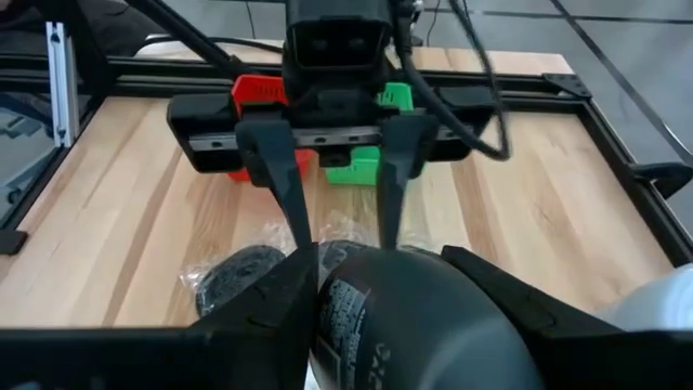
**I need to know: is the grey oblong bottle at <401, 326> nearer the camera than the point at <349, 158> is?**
yes

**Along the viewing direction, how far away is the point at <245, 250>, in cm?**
Approximately 36.5 cm.

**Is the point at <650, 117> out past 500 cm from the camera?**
no

